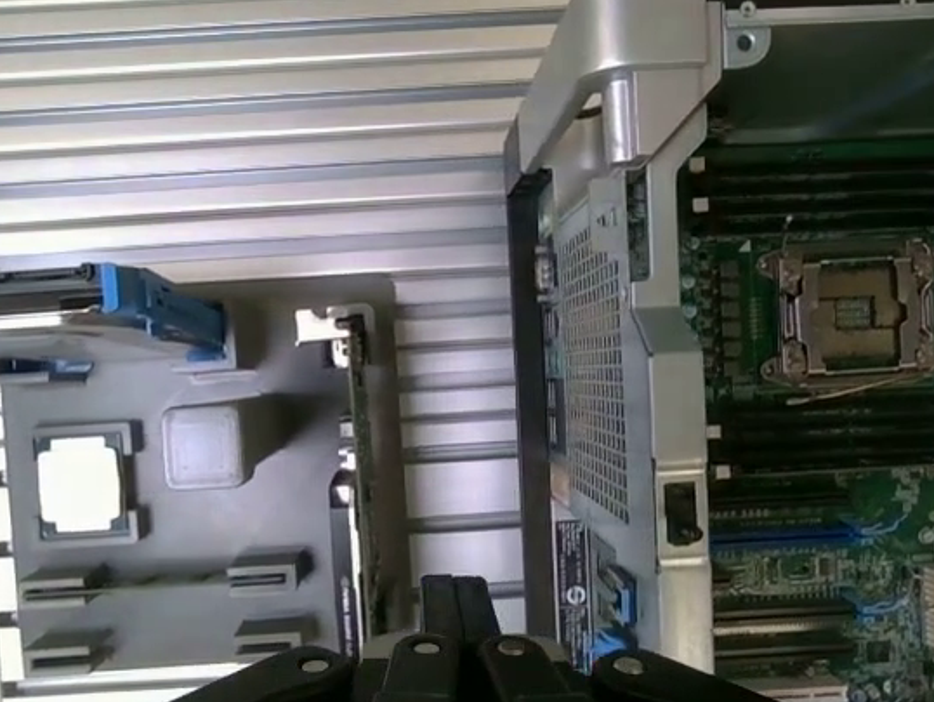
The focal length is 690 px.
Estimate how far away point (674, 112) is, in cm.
21.2
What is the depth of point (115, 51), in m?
0.377
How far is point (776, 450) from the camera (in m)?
0.357
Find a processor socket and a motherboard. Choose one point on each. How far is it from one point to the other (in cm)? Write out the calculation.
Processor socket: pixel (858, 317), depth ≈ 35.7 cm
Motherboard: pixel (818, 278), depth ≈ 35.6 cm
Gap across the image ≈ 3.0 cm
Depth gap = 35.7 − 35.6 = 0.1 cm
Distance = √(gap across the image² + depth gap²) = √(3.0² + 0.1²) = 3.0 cm
